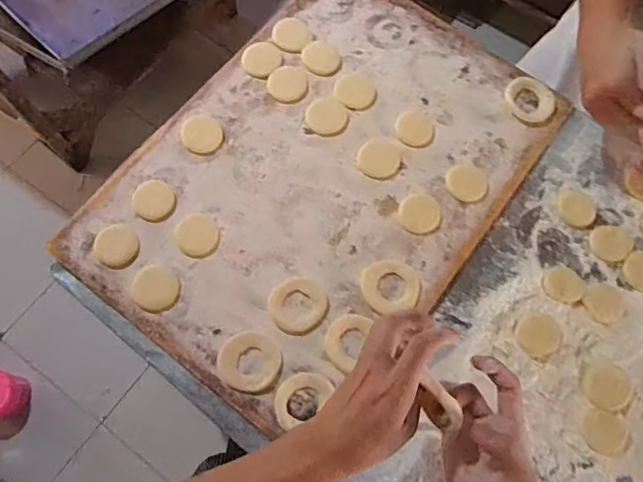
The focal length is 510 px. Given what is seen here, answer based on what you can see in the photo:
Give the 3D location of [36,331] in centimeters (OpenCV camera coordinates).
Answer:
(-85.4, 27.1, 151.6)

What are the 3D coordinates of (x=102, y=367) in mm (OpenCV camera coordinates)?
(-652, 378, 1506)

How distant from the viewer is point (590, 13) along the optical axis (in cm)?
63.1

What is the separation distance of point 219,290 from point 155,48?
1.34 metres

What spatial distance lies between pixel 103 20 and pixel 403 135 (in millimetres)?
1303

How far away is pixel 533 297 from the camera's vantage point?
2.045 feet

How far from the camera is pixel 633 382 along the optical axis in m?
0.59

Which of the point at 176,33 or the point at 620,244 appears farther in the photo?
the point at 176,33

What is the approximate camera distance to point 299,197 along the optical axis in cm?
66.3

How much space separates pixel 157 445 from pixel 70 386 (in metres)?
0.32

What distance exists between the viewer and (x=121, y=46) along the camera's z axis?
5.232 ft

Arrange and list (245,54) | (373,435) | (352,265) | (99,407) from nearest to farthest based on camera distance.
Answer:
(373,435) < (352,265) < (245,54) < (99,407)

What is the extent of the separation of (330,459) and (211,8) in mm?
1710

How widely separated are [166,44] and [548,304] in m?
1.53

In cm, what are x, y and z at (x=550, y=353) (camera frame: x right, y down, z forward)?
(27.2, 13.3, 60.1)

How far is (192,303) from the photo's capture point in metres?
0.61

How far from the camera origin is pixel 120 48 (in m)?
1.59

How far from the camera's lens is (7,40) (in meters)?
1.65

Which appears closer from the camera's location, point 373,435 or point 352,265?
point 373,435

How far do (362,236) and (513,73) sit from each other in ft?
1.12

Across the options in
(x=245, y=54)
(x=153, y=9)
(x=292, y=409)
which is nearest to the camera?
(x=292, y=409)

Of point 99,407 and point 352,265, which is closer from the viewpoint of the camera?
point 352,265

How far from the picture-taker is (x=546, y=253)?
0.66m
